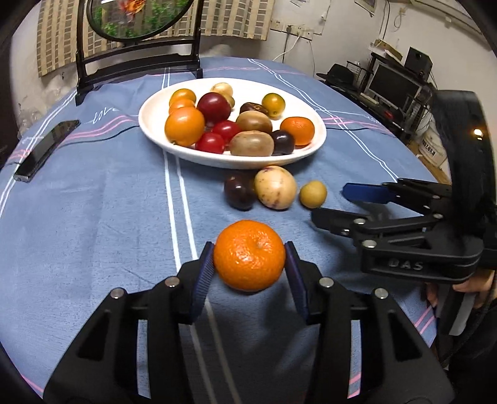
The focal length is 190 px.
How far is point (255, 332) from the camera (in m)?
0.10
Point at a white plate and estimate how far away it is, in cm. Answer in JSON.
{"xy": [152, 117], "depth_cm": 21.4}
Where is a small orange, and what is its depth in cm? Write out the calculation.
Position in the image: (249, 250)
Edges: (214, 247), (284, 264)
Apparent size = sqrt((284 - 214)^2 + (264 - 247)^2) = 72 px
Physical size ≈ 4.2 cm
Depth = focal length * physical size / apparent size = 190 * 4.2 / 72 = 11.1 cm
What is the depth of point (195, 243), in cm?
13.9
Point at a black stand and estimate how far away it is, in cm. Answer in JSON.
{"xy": [182, 62], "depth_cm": 41.8}
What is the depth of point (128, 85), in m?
0.34
